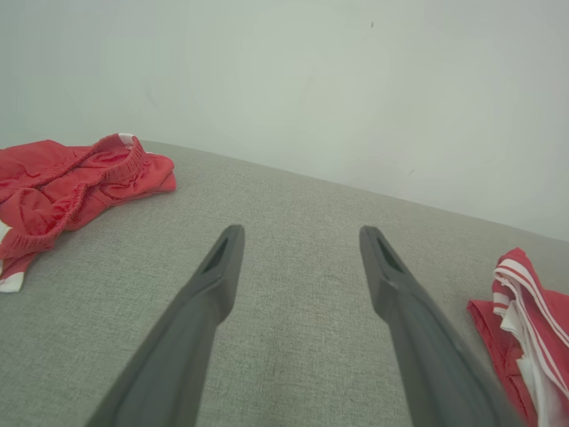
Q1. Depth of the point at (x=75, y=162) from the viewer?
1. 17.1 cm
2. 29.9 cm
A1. 2

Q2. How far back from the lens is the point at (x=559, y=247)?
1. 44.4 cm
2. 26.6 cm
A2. 1

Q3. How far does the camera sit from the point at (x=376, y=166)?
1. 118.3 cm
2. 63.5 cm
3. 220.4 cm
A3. 2

